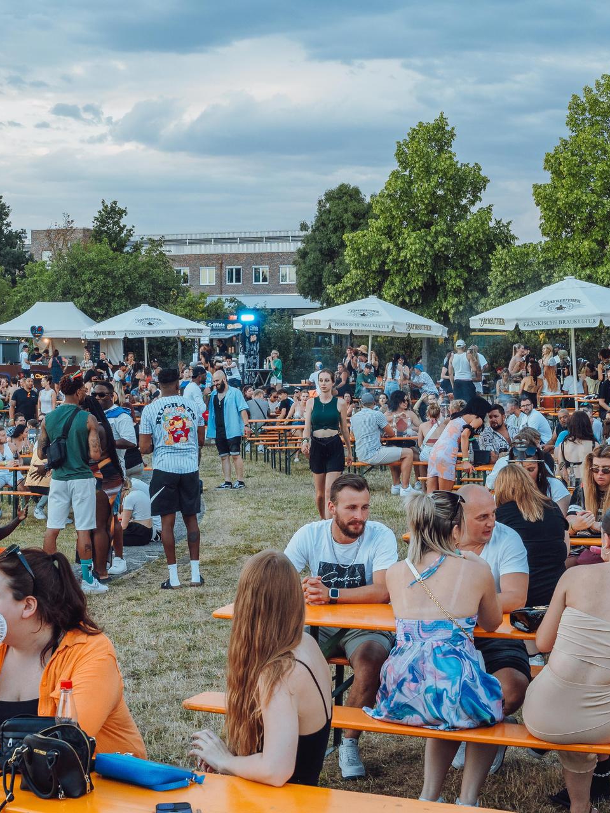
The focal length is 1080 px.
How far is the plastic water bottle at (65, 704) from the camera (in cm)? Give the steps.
Endpoints: (61, 680), (67, 723)
Actual size ≈ 13.1 cm
Apparent size = √((67 − 61)² + (723 − 680)²) = 43 px
Distance from the camera = focal length × actual size / apparent size = 1080 × 13.1 / 43 = 329.0 cm
